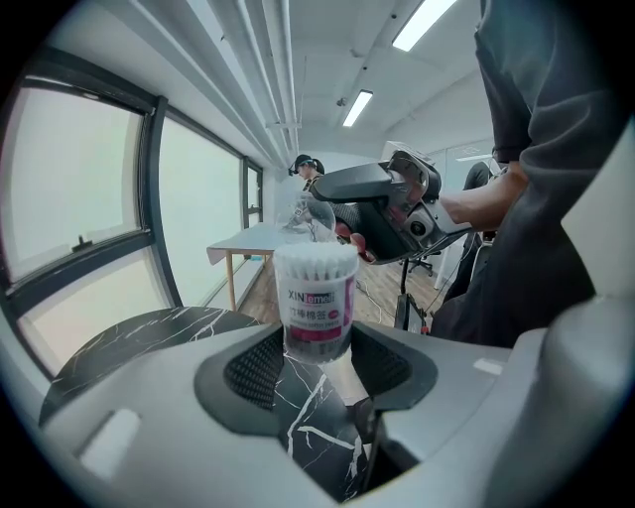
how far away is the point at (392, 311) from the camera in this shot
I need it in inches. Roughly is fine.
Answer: That's 57 inches.
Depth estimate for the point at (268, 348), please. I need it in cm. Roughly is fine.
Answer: Maybe 8 centimetres.
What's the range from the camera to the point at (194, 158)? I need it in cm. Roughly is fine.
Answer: Its depth is about 101 centimetres.
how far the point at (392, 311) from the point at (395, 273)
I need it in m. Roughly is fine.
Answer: Roughly 1.04 metres in a straight line.
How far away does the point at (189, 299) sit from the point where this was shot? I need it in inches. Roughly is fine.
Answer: Close to 41 inches.
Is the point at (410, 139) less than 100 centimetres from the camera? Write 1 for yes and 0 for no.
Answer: 0
